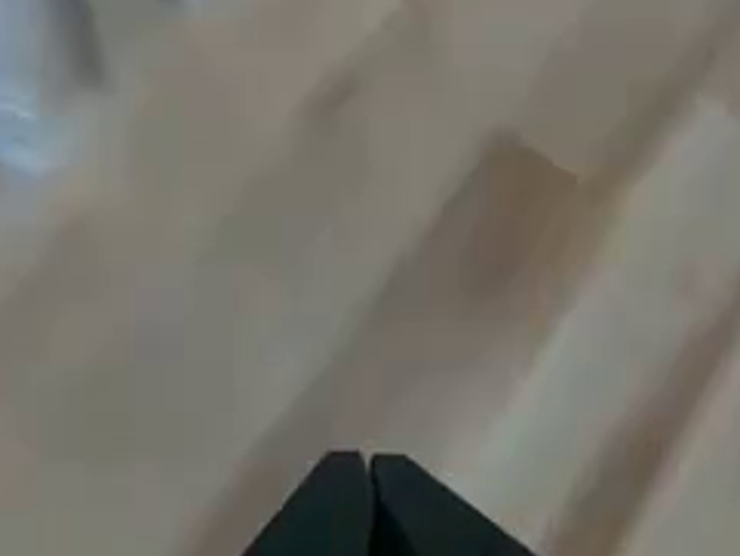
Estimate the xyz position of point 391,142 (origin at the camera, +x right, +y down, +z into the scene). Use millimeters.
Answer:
(5, -37, 279)

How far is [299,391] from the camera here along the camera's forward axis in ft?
0.81

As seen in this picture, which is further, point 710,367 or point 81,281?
point 710,367

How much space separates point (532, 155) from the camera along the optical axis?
287 millimetres

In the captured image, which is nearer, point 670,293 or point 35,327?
point 35,327

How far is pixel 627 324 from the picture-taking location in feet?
0.90

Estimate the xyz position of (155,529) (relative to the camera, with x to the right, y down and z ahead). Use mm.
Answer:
(-51, 59, 229)

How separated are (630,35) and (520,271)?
8.8cm

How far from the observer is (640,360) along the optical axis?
0.888 ft

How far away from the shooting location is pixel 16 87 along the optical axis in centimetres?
26.2

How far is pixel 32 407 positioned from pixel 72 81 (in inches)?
3.55

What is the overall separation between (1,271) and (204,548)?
0.280ft

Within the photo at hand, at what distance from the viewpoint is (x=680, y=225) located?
28.8 centimetres

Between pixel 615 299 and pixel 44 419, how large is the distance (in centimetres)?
15.3

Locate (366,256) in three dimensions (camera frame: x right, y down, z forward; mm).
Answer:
(-1, -5, 265)

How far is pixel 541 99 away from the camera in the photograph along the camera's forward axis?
29.4cm

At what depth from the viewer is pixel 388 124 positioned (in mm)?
281

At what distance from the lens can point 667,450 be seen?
0.26 metres

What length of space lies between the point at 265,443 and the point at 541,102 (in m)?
0.13

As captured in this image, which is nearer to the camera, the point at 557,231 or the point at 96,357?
the point at 96,357

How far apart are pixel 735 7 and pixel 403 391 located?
0.546ft
